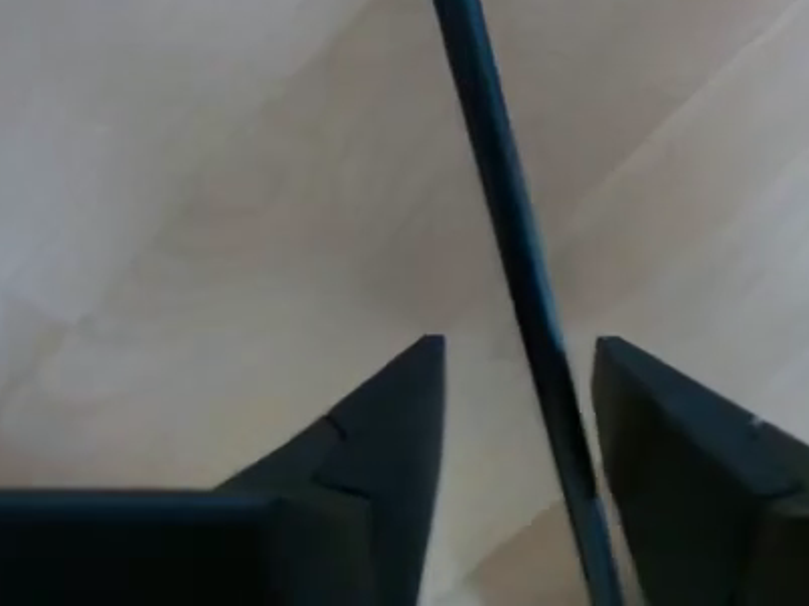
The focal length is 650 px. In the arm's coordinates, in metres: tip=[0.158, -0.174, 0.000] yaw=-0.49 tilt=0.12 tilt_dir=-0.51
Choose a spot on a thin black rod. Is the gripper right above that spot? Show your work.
Thin black rod: at (492, 184)
Spot straight below the gripper: (506, 338)
Error right in the picture ≈ -0.003 m
Error up in the picture ≈ 0.030 m
Picture right, in the arm's axes = (cos(yaw), sin(yaw)) = (cos(-0.49), sin(-0.49)) = (0.882, -0.471)
Picture up, in the arm's axes = (-sin(yaw), cos(yaw)) = (0.471, 0.882)
Move = error right × picture right + error up × picture up = -0.003 × (0.882, -0.471) + 0.030 × (0.471, 0.882) = (0.011, 0.028) m
New position = tip + move = (0.158, -0.174) + (0.011, 0.028) = (0.169, -0.146) m
Length of the move = √(0.011² + 0.028²) = 0.030 m
Lined up (within 0.02 m)? 0.030 ≥ 0.02, so no
